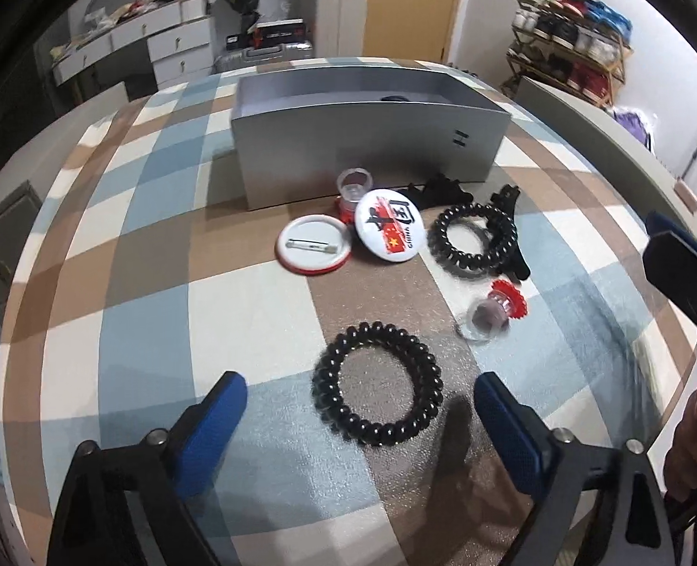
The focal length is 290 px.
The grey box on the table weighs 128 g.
Question: Assess if the open grey box at pixel <360, 134> is at a larger distance from the camera than pixel <497, 67>.
Answer: No

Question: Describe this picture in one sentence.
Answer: A gripper with blue pads reaches over a table with a checked cover, where a grey box, round badges, black coiled hair ties and other small items are laid out.

Question: Estimate the real-world distance between the black hair clip at pixel <509, 200> and the open grey box at pixel <360, 134>.
Answer: About 0.116 m

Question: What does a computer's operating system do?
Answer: It manages the computer's hardware and lets other programs run on it.

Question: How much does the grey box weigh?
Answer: 128 g

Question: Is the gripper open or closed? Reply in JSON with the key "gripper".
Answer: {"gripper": "open"}

Question: Find the depth of pixel <461, 444>.
Answer: About 0.104 m

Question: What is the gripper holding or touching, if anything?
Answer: The gripper isn't holding anything.

